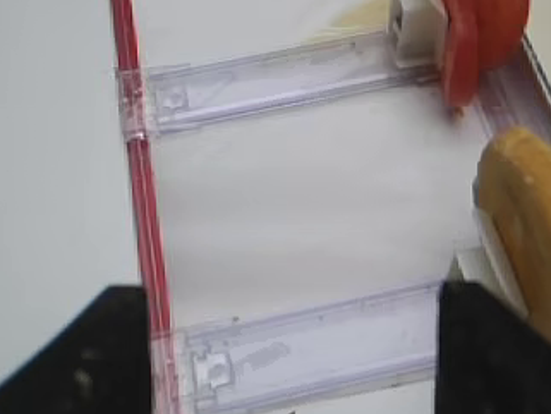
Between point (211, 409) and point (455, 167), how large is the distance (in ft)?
0.487

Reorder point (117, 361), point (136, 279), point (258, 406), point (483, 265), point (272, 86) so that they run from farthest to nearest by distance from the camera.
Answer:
1. point (272, 86)
2. point (136, 279)
3. point (258, 406)
4. point (483, 265)
5. point (117, 361)

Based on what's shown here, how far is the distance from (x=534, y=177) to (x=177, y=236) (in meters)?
0.165

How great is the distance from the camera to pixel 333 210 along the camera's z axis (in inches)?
14.53

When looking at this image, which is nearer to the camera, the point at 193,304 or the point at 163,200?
the point at 193,304

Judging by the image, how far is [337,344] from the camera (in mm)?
341

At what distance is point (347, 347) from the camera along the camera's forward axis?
0.340 meters

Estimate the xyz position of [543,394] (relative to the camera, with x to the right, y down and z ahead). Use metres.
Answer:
(0.027, 0.019, 0.086)

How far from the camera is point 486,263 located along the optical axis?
30.1cm

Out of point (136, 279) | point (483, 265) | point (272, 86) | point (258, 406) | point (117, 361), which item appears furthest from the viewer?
point (272, 86)

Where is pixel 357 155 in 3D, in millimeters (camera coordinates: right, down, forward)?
(38, -24, 382)

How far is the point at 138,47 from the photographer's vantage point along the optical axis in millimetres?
422

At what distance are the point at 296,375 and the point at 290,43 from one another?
0.168 metres

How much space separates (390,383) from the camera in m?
0.332

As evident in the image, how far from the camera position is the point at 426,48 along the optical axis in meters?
0.388

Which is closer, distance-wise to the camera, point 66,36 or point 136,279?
point 136,279

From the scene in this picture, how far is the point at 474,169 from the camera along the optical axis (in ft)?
1.226

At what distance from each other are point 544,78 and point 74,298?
22.8cm

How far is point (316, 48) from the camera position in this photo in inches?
16.25

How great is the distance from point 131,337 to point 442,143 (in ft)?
0.962

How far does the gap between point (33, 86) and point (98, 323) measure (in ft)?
1.097

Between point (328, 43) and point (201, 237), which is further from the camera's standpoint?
point (328, 43)

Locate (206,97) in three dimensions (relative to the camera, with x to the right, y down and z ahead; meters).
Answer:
(-0.033, -0.053, 0.404)
